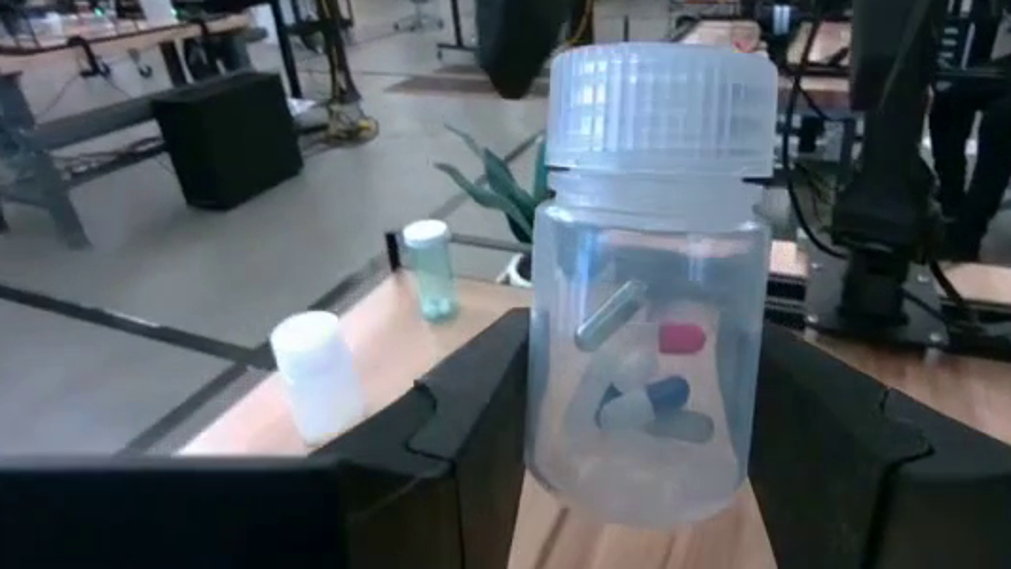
Estimate the physical length of the white cap seen at column 662, row 107 from the picture. I need it in meters. A rough figure will do.
Answer:
0.03 meters
Is the white cap seen at column 662, row 107 more than 0.03 meters wide, edge to edge? True or false?
Answer:
false
How far apart, point to point, are the white bottle seen at column 312, row 353 and the white cap seen at column 662, row 107, in meters? A rough figure will do.
Answer:
0.26 meters
